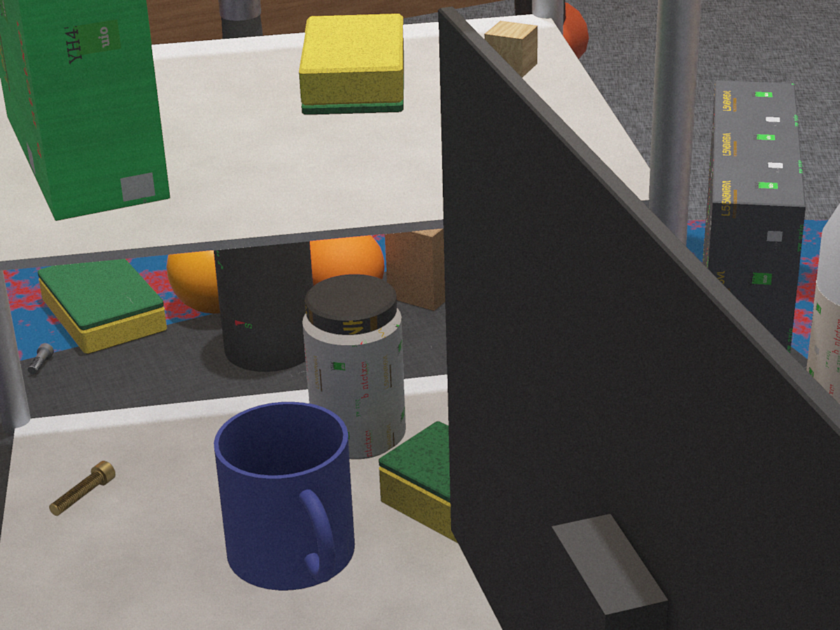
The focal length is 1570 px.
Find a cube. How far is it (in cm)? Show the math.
Pixel: (515, 44)
Opposite edges: (500, 21), (537, 59)
Size in the image = √((537 − 500)² + (59 − 21)²) = 53 px
True size ≈ 3.4 cm
Distance = focal length × true size / size in the image = 1570 × 3.4 / 53 = 100.7 cm
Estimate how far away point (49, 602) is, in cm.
100.6
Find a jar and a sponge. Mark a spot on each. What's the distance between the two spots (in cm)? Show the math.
Jar: at (357, 360), depth ≈ 108.2 cm
Sponge: at (352, 65), depth ≈ 93.5 cm
Difference across the image ≈ 18.0 cm
Depth difference = 108.2 − 93.5 = 14.7 cm
Distance = √(difference across the image² + depth difference²) = √(18.0² + 14.7²) = 23.2 cm
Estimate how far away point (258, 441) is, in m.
1.044
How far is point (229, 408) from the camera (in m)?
1.194
